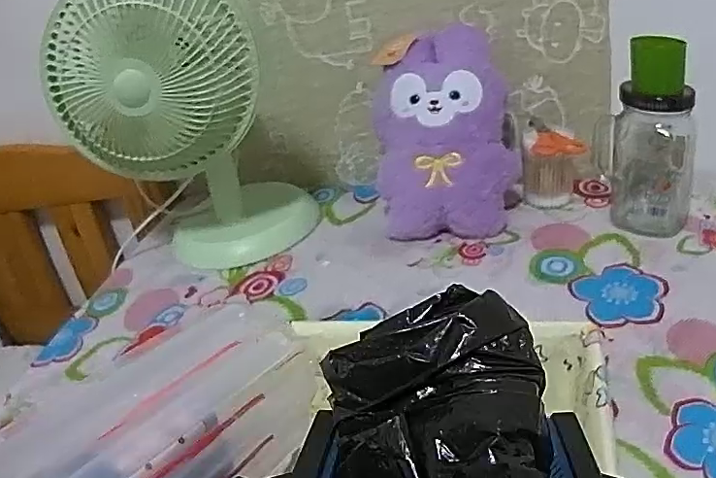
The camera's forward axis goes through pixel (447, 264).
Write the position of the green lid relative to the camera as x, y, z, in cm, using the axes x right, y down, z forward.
(18.5, -19.2, 47.4)

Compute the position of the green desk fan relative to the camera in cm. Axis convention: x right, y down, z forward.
(-24.1, -17.0, 42.7)

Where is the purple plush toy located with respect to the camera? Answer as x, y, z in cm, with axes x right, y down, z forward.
(0.2, -10.0, 55.6)

